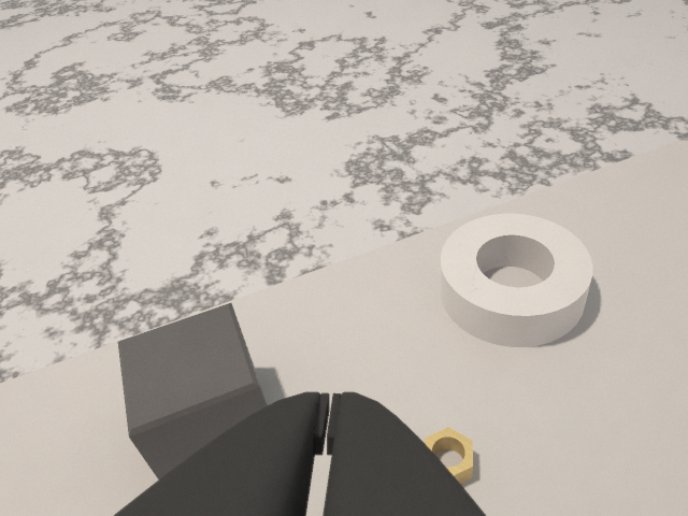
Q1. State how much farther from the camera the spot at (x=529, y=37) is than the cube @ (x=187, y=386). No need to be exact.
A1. Roughly 26 centimetres.

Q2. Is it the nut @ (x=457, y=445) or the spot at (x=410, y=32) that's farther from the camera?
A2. The spot at (x=410, y=32).

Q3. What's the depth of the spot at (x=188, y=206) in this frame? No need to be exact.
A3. Roughly 33 centimetres.

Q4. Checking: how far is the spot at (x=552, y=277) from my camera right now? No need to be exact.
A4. Roughly 23 centimetres.

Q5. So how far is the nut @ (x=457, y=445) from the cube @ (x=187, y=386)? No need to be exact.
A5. Roughly 9 centimetres.

